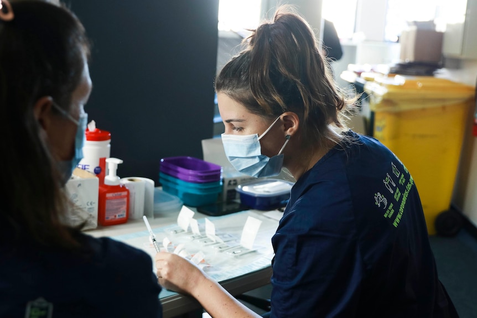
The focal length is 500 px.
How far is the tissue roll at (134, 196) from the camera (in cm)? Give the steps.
Edges: (131, 177), (140, 218)
Physical size ≈ 13.2 cm
Size in pixels = √((140 − 131)² + (218 − 177)²) = 42 px
Distance = focal length × physical size ÷ size in pixels = 500 × 13.2 ÷ 42 = 157.1 cm
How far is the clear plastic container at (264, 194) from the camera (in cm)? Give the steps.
Edges: (238, 195), (293, 184)
Physical size ≈ 19.5 cm
Size in pixels = √((293 − 238)² + (195 − 184)²) = 56 px
Distance = focal length × physical size ÷ size in pixels = 500 × 19.5 ÷ 56 = 174.1 cm
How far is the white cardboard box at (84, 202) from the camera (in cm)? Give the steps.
Edges: (82, 169), (82, 230)
Physical size ≈ 17.3 cm
Size in pixels = 230 − 169 = 61 px
Distance = focal length × physical size ÷ size in pixels = 500 × 17.3 ÷ 61 = 141.8 cm
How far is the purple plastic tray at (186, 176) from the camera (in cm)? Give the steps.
Edges: (161, 173), (221, 174)
Physical size ≈ 20.4 cm
Size in pixels = √((221 − 161)² + (174 − 173)²) = 60 px
Distance = focal length × physical size ÷ size in pixels = 500 × 20.4 ÷ 60 = 170.0 cm
